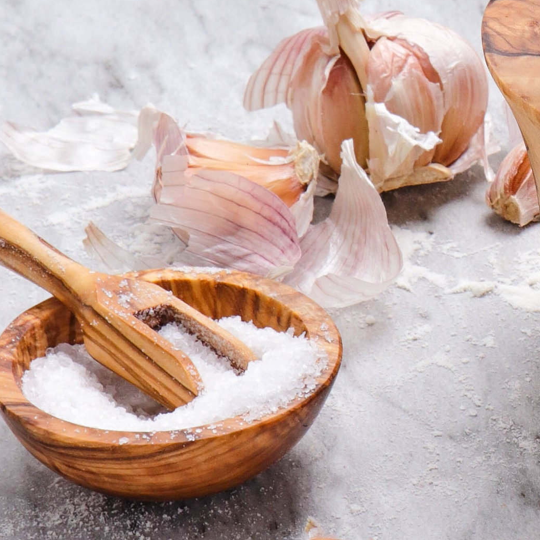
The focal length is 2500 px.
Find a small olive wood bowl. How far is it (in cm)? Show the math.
Location: (162, 450)
Endpoints: (9, 422), (338, 369)
Apparent span = sqrt((338 - 9)^2 + (422 - 369)^2) = 333 px
Actual span: about 6.6 cm
Depth = focal length * actual span / apparent span = 2500 * 6.6 / 333 = 49.5 cm
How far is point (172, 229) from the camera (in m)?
0.59
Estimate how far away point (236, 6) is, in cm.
70.3
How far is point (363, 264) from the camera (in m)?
0.57
